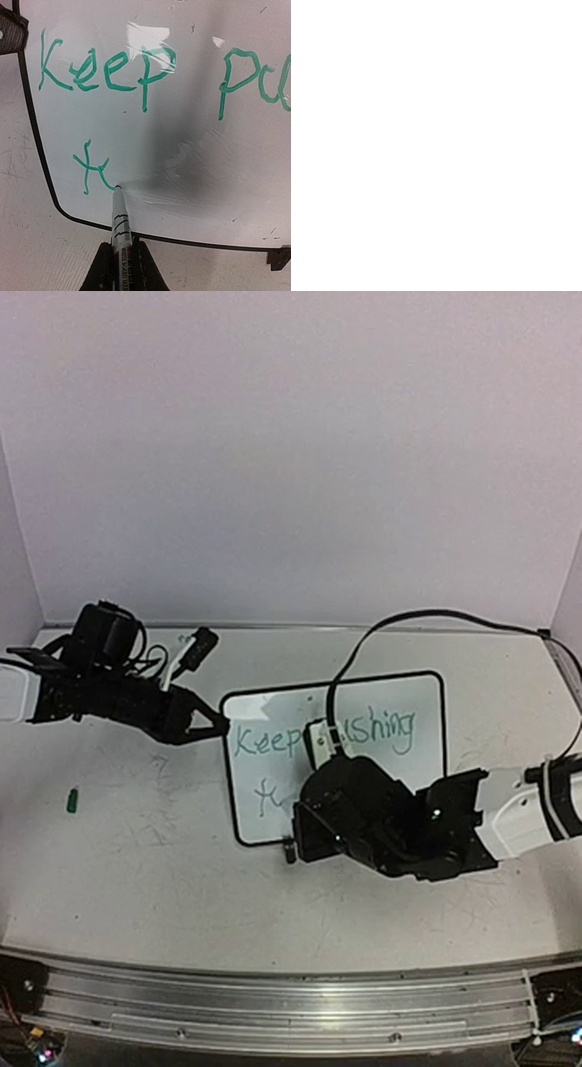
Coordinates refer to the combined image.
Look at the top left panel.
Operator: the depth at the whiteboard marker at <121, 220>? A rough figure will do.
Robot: About 11 centimetres
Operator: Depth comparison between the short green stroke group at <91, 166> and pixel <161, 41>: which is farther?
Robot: The short green stroke group at <91, 166>
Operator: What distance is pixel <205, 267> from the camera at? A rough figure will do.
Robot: About 18 centimetres
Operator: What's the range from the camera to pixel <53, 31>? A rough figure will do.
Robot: About 10 centimetres
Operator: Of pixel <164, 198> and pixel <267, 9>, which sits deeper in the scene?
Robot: Pixel <164, 198>
